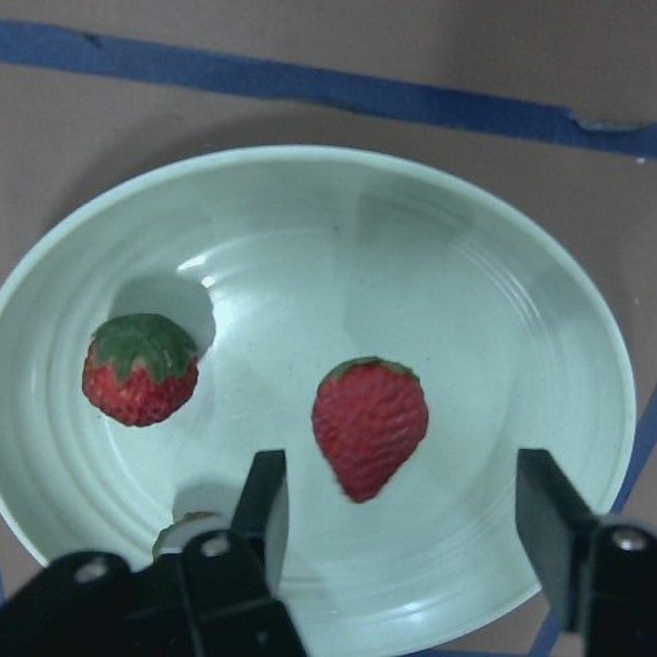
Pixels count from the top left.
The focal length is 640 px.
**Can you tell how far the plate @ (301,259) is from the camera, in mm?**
Around 180 mm

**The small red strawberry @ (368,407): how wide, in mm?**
Around 37 mm

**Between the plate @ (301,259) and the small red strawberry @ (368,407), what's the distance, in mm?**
Around 47 mm

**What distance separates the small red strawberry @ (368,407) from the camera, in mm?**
Around 188 mm

